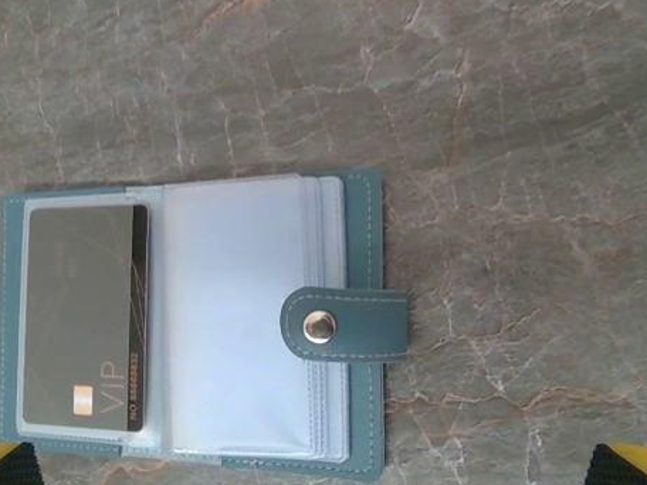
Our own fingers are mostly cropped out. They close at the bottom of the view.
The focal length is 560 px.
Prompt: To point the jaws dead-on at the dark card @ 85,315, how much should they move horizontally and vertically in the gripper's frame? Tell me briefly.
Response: It's 8.7 cm left and 4.0 cm down.

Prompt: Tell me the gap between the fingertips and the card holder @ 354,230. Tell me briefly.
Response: I estimate 10.6 cm.

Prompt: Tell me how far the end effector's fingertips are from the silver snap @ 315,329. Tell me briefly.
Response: Distance is 7.2 cm.

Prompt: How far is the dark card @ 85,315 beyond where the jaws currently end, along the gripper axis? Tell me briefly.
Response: 11.4 cm forward.

